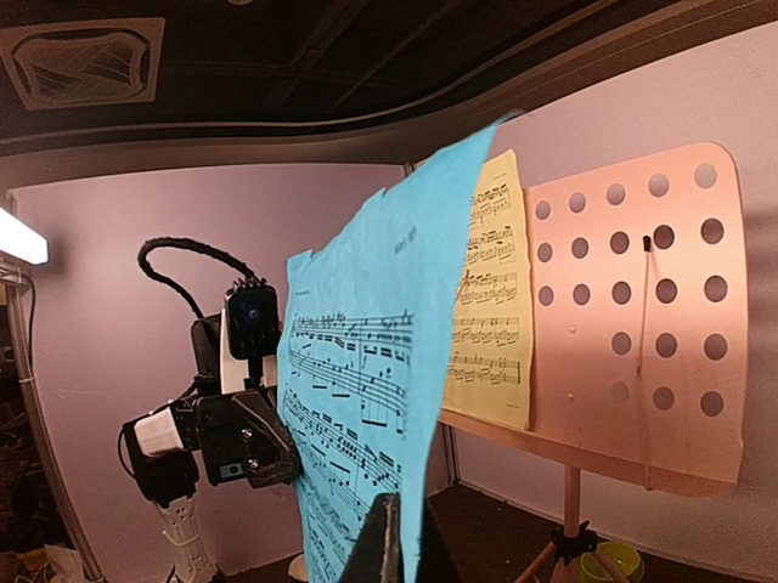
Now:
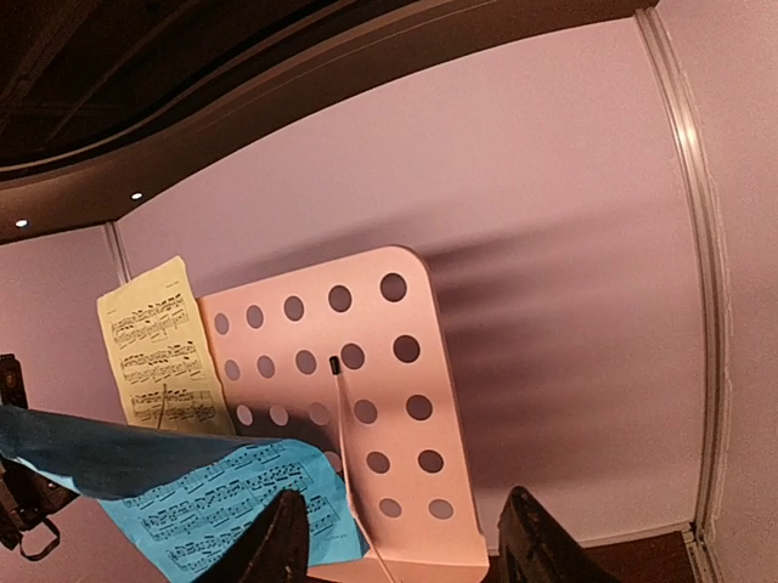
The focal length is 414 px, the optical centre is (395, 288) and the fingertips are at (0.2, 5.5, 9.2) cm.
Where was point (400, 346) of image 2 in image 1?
[707, 229]
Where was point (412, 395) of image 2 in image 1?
[711, 275]
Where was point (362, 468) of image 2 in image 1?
[651, 351]
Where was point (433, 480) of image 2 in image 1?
[713, 368]
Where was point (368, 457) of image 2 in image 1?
[659, 339]
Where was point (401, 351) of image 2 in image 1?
[707, 233]
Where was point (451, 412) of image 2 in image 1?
[743, 294]
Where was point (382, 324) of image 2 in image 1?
[693, 208]
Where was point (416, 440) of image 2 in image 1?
[706, 323]
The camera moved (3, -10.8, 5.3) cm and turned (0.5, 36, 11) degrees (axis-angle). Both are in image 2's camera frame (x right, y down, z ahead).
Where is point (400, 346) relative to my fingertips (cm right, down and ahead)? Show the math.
In image 1: (707, 229)
Lens distortion: too large to triangulate
Depth ≈ 27.8 cm
Right of the camera = (x - centre x) · depth / focal length = (400 - 395) · 27.8 / 414 = 0.3 cm
Down from the camera = (y - centre y) · depth / focal length = (346 - 288) · 27.8 / 414 = 3.9 cm
Offset = (right, down, depth) - fingertips = (0.3, 3.9, 27.8) - (0.2, 5.5, 9.2) = (0.1, -1.6, 18.6) cm
If I closed now, would that point be between the fingertips? no
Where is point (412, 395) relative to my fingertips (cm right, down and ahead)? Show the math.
In image 1: (711, 275)
Lens distortion: too large to triangulate
Depth ≈ 27.8 cm
Right of the camera = (x - centre x) · depth / focal length = (412 - 395) · 27.8 / 414 = 1.1 cm
Down from the camera = (y - centre y) · depth / focal length = (395 - 288) · 27.8 / 414 = 7.2 cm
Offset = (right, down, depth) - fingertips = (1.1, 7.2, 27.8) - (0.2, 5.5, 9.2) = (0.9, 1.7, 18.6) cm
If I closed now, would that point be between the fingertips? no
